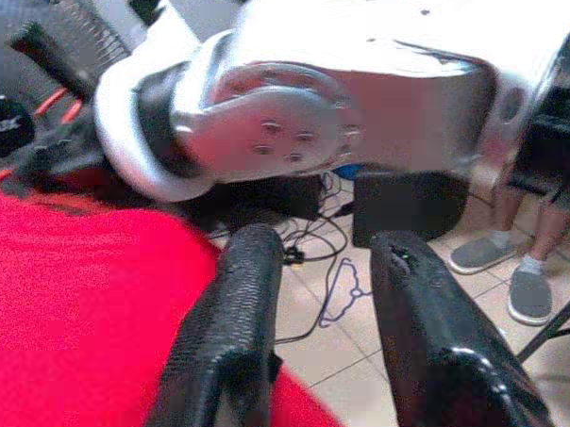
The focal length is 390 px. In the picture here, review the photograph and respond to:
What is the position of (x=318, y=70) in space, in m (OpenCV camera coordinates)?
(0.010, -0.041, 0.109)

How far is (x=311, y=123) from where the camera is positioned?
12.1 centimetres

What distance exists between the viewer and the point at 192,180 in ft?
0.536

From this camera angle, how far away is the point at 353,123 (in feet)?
0.391

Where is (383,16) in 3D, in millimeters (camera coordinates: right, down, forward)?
(29, -59, 113)

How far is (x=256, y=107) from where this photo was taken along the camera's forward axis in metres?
0.121

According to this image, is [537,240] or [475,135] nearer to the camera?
[475,135]

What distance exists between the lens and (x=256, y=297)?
0.066 metres

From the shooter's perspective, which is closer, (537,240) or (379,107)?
(379,107)

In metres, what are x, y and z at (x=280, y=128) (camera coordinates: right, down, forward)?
(-0.001, -0.027, 0.125)

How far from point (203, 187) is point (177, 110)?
0.043m

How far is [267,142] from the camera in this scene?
131 millimetres

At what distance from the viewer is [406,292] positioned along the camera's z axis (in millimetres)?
69

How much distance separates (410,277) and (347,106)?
0.062 m

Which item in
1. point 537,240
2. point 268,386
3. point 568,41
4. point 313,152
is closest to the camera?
point 268,386

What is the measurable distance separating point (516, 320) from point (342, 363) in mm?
519

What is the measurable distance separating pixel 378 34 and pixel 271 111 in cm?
3.9

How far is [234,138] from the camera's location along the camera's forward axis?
5.23 inches

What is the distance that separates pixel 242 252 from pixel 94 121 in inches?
4.63

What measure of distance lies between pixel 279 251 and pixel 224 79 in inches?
2.46

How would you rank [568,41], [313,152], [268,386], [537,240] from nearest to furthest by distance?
[268,386]
[568,41]
[313,152]
[537,240]

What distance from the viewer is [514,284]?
1.146 m

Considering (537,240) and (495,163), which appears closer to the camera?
(495,163)
